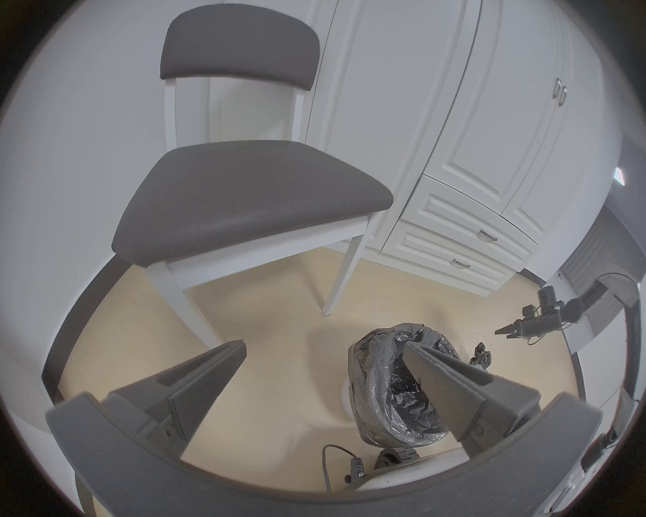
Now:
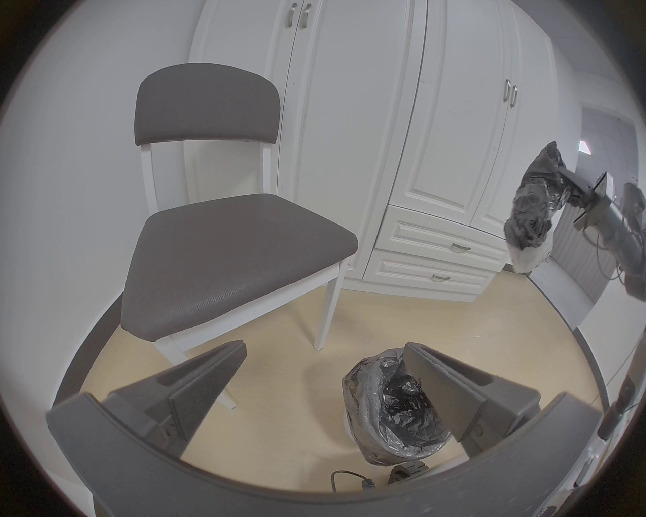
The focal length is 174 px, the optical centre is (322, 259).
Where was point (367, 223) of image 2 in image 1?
[397, 189]
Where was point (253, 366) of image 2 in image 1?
[258, 322]
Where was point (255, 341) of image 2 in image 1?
[261, 297]
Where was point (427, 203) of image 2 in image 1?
[463, 181]
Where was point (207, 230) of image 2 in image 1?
[228, 162]
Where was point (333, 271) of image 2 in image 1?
[359, 225]
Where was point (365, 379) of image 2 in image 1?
[377, 349]
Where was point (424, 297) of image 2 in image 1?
[440, 281]
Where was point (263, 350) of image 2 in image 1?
[270, 307]
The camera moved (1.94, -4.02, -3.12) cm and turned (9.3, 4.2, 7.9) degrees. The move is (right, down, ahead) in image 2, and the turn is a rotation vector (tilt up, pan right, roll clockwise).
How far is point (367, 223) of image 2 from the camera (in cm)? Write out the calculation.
In image 1: (397, 189)
Lens distortion: too large to triangulate
Depth by eye ~ 64.0 cm
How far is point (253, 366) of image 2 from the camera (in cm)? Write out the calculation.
In image 1: (258, 322)
Lens distortion: too large to triangulate
Depth by eye ~ 48.0 cm
